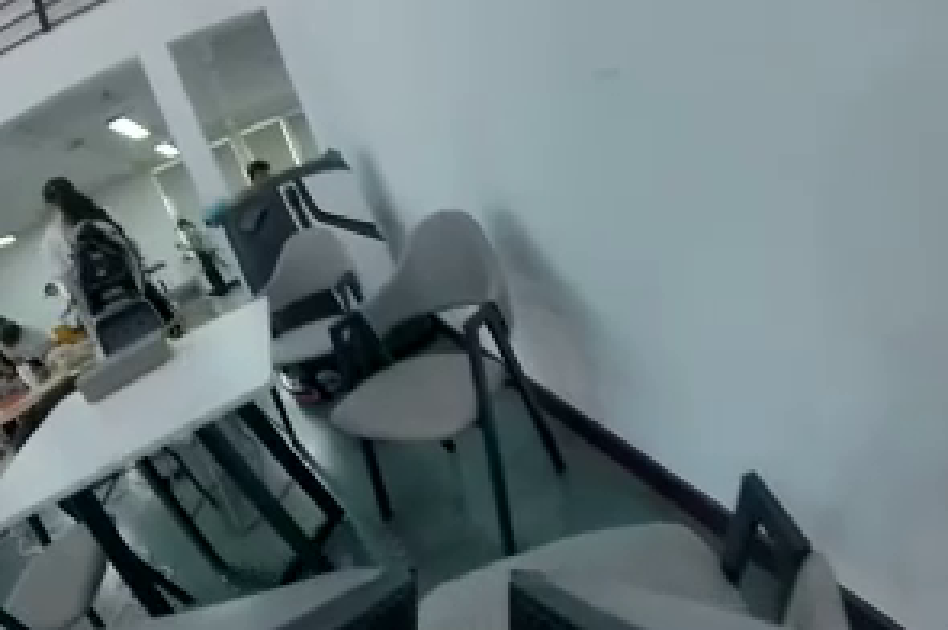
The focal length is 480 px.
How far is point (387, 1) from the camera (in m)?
1.321
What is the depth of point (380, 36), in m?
1.499
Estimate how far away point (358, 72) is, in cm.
186.6
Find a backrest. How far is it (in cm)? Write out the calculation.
Pixel: (445, 268)
Edge pixels: (427, 218), (437, 311)
Span in the image = √((437 - 427)² + (311 - 218)²) = 94 px
Real span ≈ 26.2 cm
Distance = focal length × real span / span in the image = 480 × 26.2 / 94 = 133.8 cm
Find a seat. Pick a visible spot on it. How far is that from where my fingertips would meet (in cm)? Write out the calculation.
Where the fingertips would meet: pixel (429, 570), depth ≈ 10.7 cm
Seat: pixel (438, 393), depth ≈ 117.1 cm
Ahead = object depth - fingertip depth = 117.1 - 10.7 = 106.4 cm
Right of the fingertips ≈ -4.3 cm
Down from the fingertips ≈ 7.1 cm
Distance = √(ahead² + right² + down²) = √(106.4² + (-4.3)² + 7.1²) = 106.7 cm
